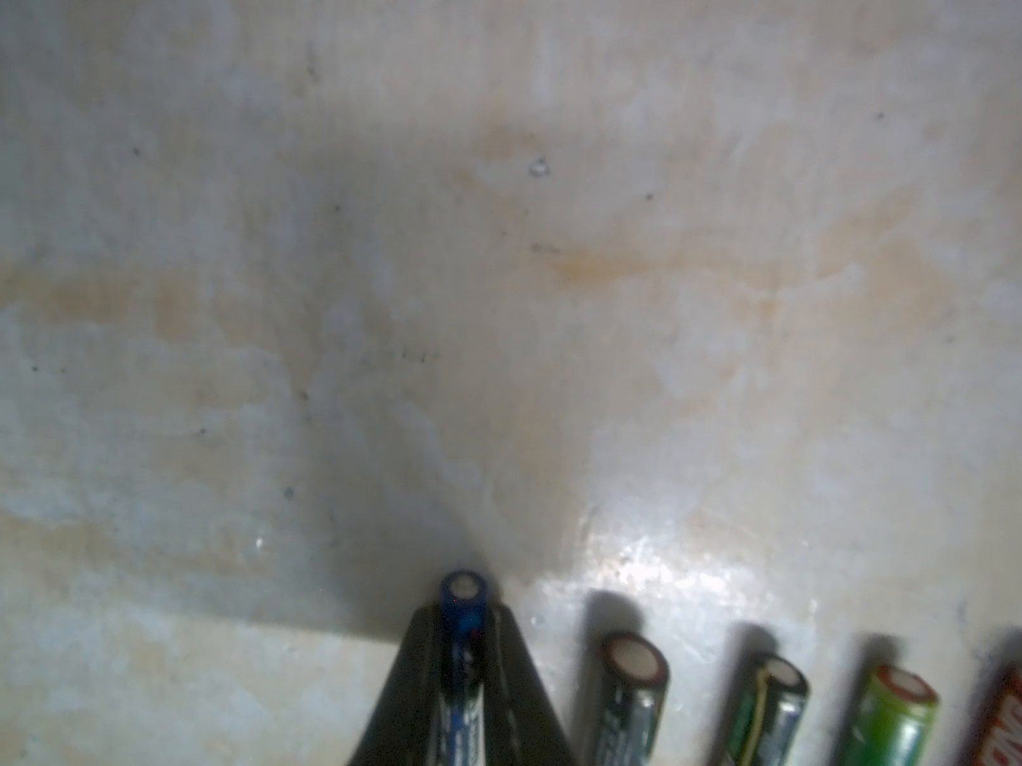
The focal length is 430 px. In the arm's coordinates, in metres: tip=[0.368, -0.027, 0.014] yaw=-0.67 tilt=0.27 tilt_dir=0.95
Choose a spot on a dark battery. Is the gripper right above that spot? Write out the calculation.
Dark battery: at (767, 713)
Where the gripper would land: (474, 626)
Error right in the image ≈ 0.061 m
Error up in the image ≈ -0.012 m
Image right, in the arm's axes = (cos(yaw), sin(yaw)) = (cos(-0.67), sin(-0.67)) = (0.784, -0.621)
Image up, in the arm's axes = (-sin(yaw), cos(yaw)) = (0.621, 0.784)
Move = error right × image right + error up × image up = 0.061 × (0.784, -0.621) + (-0.012) × (0.621, 0.784) = (0.040, -0.047) m
Target = tip + move = (0.368, -0.027) + (0.040, -0.047) = (0.408, -0.074) m
Length of the move = √(0.040² + (-0.047)²) = 0.062 m
Lined up (within 0.02 m)? 0.062 ≥ 0.02, so no
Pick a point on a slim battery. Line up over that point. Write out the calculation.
Slim battery: at (895, 713)
Where the gripper would land: (474, 626)
Error right in the image ≈ 0.087 m
Error up in the image ≈ -0.013 m
Image right, in the arm's axes = (cos(yaw), sin(yaw)) = (cos(-0.67), sin(-0.67)) = (0.784, -0.621)
Image up, in the arm's axes = (-sin(yaw), cos(yaw)) = (0.621, 0.784)
Move = error right × image right + error up × image up = 0.087 × (0.784, -0.621) + (-0.013) × (0.621, 0.784) = (0.060, -0.064) m
Target = tip + move = (0.368, -0.027) + (0.060, -0.064) = (0.428, -0.091) m
Length of the move = √(0.060² + (-0.064)²) = 0.088 m
Lined up already (within 0.02 m)? 0.088 ≥ 0.02, so no
